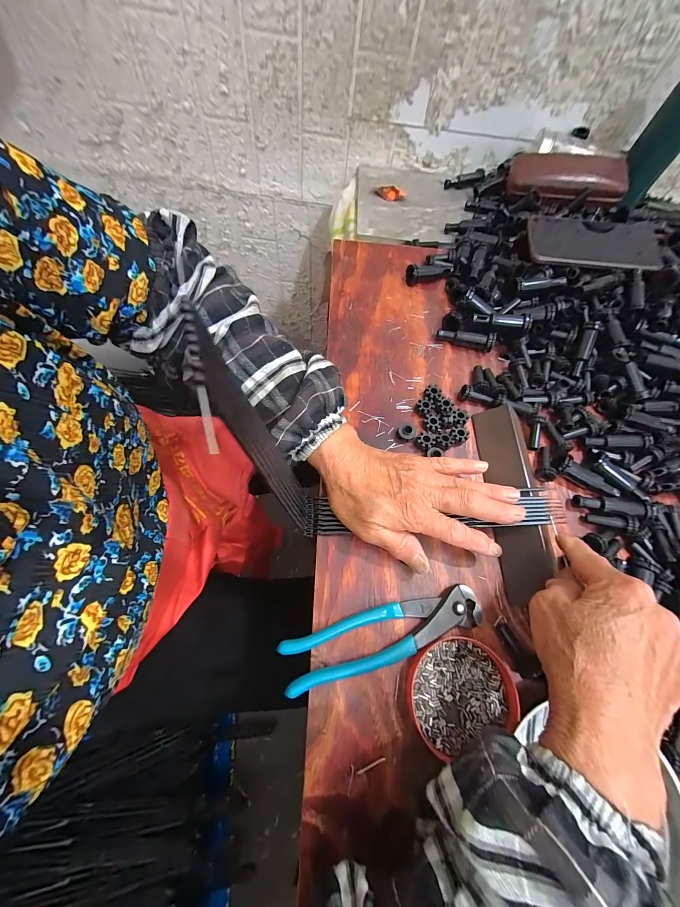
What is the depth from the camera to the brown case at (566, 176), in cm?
44.8
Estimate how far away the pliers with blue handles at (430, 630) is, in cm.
25.4
